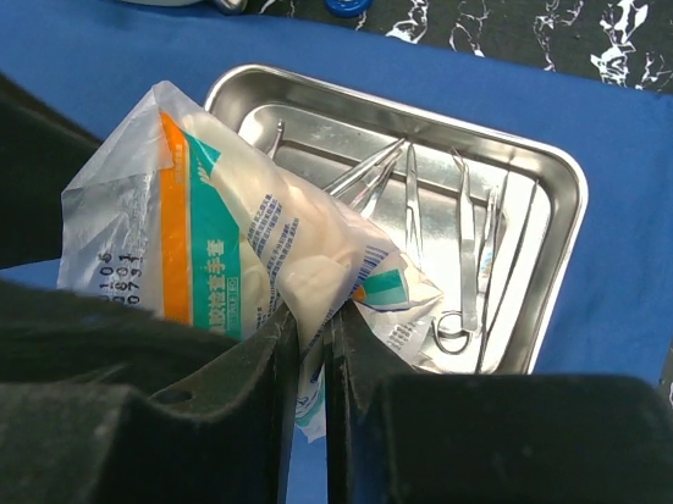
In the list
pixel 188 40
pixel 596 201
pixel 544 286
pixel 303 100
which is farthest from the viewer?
pixel 188 40

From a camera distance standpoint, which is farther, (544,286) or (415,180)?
(415,180)

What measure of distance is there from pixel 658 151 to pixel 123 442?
35.3 cm

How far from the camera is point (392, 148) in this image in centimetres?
32.9

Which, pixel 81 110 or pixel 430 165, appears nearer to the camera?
pixel 430 165

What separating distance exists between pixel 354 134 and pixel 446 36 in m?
0.10

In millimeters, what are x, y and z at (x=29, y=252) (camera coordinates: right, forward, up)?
(-99, 154, 0)

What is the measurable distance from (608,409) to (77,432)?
0.117ft

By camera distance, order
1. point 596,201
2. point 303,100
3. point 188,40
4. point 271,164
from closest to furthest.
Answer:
1. point 271,164
2. point 596,201
3. point 303,100
4. point 188,40

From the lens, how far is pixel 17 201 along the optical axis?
0.469ft

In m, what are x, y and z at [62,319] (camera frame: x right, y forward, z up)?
(-0.051, 0.090, -0.013)

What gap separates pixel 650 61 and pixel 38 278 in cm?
46.1

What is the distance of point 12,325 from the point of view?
0.279ft

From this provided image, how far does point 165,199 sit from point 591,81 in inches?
11.90

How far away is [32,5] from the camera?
384mm

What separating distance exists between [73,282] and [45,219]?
42 mm

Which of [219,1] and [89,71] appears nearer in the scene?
[219,1]

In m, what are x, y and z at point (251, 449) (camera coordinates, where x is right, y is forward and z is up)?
(-0.012, 0.065, -0.027)

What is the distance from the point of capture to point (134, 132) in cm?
11.7

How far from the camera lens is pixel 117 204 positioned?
4.77 inches

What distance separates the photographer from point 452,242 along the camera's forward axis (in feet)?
1.04

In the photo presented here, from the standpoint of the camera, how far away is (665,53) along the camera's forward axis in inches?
12.37

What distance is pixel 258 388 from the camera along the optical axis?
0.250 feet
